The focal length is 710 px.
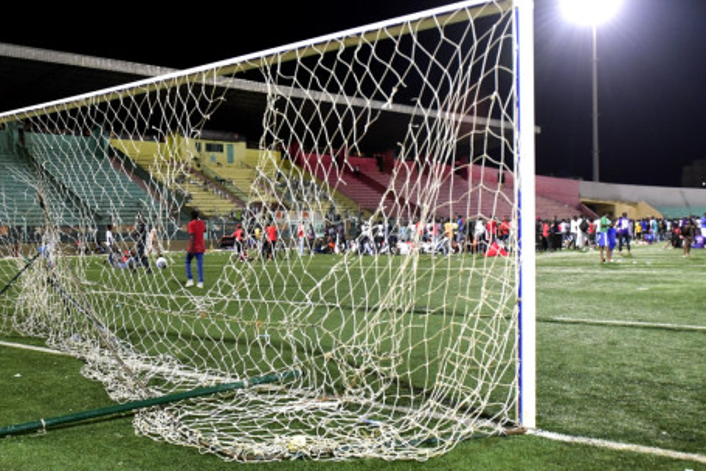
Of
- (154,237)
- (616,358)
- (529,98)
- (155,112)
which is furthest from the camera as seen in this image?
(155,112)

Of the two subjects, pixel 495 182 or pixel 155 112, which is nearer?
pixel 495 182

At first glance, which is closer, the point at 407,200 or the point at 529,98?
the point at 529,98

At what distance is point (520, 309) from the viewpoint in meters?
4.11

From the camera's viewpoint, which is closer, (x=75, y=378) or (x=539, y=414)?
(x=539, y=414)

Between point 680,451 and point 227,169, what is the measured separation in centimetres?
1877

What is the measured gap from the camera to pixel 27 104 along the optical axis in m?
32.8

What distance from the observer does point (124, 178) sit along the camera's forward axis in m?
19.8

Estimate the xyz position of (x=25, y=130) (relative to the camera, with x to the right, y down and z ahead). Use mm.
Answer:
(-4344, -1393, 9162)

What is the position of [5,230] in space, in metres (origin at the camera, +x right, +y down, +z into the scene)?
(-5.18, -0.09, 10.22)

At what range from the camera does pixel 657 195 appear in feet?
190

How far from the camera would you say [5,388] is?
5235 mm

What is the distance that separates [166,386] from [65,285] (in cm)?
307

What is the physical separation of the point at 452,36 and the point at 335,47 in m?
0.83

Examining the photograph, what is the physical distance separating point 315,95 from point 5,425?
401cm

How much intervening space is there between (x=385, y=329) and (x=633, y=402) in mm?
2817

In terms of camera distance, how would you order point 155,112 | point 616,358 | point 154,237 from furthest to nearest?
point 155,112 → point 154,237 → point 616,358

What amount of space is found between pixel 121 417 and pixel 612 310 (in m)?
7.20

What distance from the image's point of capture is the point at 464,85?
462 centimetres

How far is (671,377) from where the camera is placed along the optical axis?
18.1 ft

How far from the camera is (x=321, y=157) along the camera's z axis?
7.38m

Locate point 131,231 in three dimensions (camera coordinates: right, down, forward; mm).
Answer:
(-3382, -61, 10564)

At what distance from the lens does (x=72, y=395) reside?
501 centimetres
